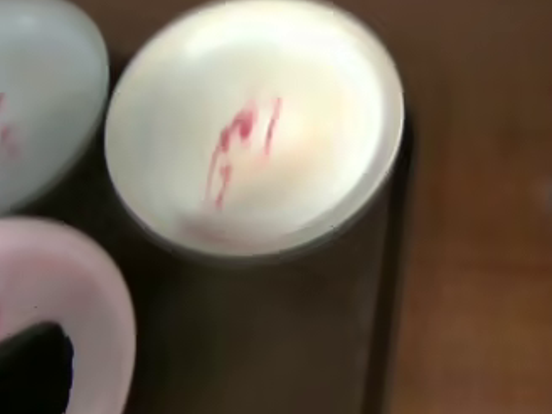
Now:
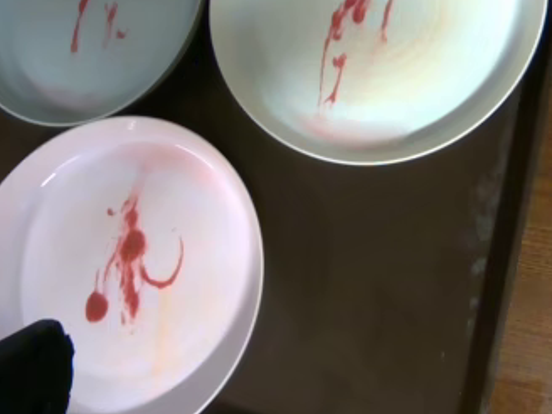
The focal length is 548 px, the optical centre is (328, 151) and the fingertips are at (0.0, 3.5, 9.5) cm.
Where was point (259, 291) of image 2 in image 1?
[130, 384]
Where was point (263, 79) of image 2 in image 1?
[152, 186]
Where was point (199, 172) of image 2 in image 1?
[78, 274]
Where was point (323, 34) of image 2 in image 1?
[212, 147]
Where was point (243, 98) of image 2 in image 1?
[132, 201]
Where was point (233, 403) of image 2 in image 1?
out of view
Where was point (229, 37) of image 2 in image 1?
[122, 150]
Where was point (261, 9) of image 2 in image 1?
[155, 126]
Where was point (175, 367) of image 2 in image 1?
out of view
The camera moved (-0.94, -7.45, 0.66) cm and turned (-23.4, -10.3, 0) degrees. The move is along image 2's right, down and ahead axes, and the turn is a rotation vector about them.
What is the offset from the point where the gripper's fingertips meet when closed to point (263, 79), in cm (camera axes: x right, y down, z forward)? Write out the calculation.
Same point in image 1: (152, 186)
Lens distortion: small
Corrected for the turn = (152, 186) rotated by (23.4, 10.3, 0) degrees = (250, -43)
Shift in y = -43 - 79 = -122 px
Pixels from centre = -43 - 151 = -194 px
Depth = (focal length * move down - pixels from centre * move ahead) / shift = (548 * (-7.45) - (-194) * 0.66) / (-122) = (-4082.6 - (-128.04)) / (-122) = -3954.56 / (-122) = 32.4 cm
Right of the camera = (x - centre x) * depth / focal length = (263 - 328) * 32.4 / 548 = -3.8 cm
Down from the camera = (y - centre y) * depth / focal length = (79 - 151) * 32.4 / 548 = -4.3 cm
From the fingertips = (right, down, depth) - fingertips = (-3.8, -4.3, 32.4) - (0.0, 3.5, 9.5) = (-3.8, -7.8, 22.9) cm
Between the fingers? no
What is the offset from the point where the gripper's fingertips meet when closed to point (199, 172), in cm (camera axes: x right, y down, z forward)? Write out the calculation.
Same point in image 1: (78, 274)
Lens distortion: small
Corrected for the turn = (78, 274) rotated by (23.4, 10.3, 0) degrees = (191, 46)
Shift in y = 46 - 172 = -126 px
Pixels from centre = 46 - 151 = -105 px
Depth = (focal length * move down - pixels from centre * move ahead) / shift = (548 * (-7.45) - (-105) * 0.66) / (-126) = (-4082.6 - (-69.3)) / (-126) = -4013.3 / (-126) = 31.9 cm
Right of the camera = (x - centre x) * depth / focal length = (199 - 328) * 31.9 / 548 = -7.5 cm
Down from the camera = (y - centre y) * depth / focal length = (172 - 151) * 31.9 / 548 = 1.2 cm
From the fingertips = (right, down, depth) - fingertips = (-7.5, 1.2, 31.9) - (0.0, 3.5, 9.5) = (-7.5, -2.3, 22.4) cm
Between the fingers? no
